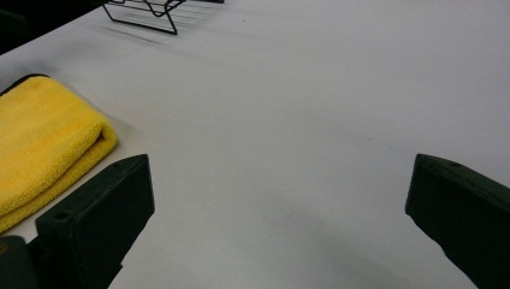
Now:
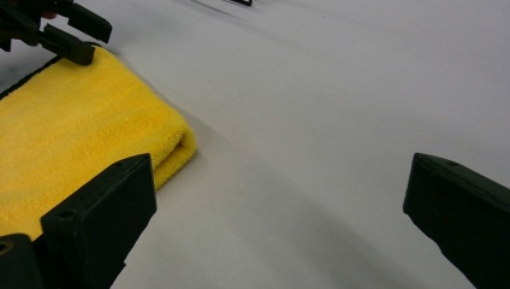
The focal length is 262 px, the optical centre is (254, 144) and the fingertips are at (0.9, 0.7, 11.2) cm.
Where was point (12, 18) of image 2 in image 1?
out of view
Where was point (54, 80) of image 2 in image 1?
[7, 106]
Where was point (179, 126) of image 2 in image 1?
[98, 121]
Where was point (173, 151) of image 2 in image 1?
[95, 142]
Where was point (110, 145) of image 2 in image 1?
[47, 145]
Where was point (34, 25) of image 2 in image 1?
out of view
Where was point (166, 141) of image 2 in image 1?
[87, 133]
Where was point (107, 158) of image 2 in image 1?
[44, 155]
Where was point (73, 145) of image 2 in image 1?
[17, 149]
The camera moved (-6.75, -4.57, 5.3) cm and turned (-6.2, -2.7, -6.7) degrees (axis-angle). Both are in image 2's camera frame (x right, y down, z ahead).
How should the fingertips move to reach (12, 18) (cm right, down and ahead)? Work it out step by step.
In image 1: out of view, so can't triangulate
Depth by eye: about 22.3 cm
Right of the camera = (x - centre x) * depth / focal length = (12 - 254) * 22.3 / 262 = -20.6 cm
Down from the camera = (y - centre y) * depth / focal length = (18 - 144) * 22.3 / 262 = -10.7 cm
From the fingertips = (right, down, depth) - fingertips = (-20.6, -10.7, 22.3) - (0.9, 0.7, 11.2) = (-21.5, -11.4, 11.1) cm
Between the fingers? no
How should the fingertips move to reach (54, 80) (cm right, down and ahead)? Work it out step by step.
In image 1: (7, 106)
Lens distortion: small
With the camera's turn undone = (7, 106) rotated by (6.2, 2.7, 6.7) degrees = (31, 51)
Shift in y = 51 - 80 = -29 px
Pixels from centre = 51 - 144 = -93 px
Depth = (focal length * move down - pixels from centre * move ahead) / shift = (262 * (-4.57) - (-93) * 5.3) / (-29) = (-1197.34 - (-492.9)) / (-29) = -704.44 / (-29) = 24.3 cm
Right of the camera: about -18.7 cm
Down from the camera: about -6.1 cm
From the fingertips = (right, down, depth) - fingertips = (-18.7, -6.1, 24.3) - (0.9, 0.7, 11.2) = (-19.6, -6.8, 13.1) cm
Between the fingers? no
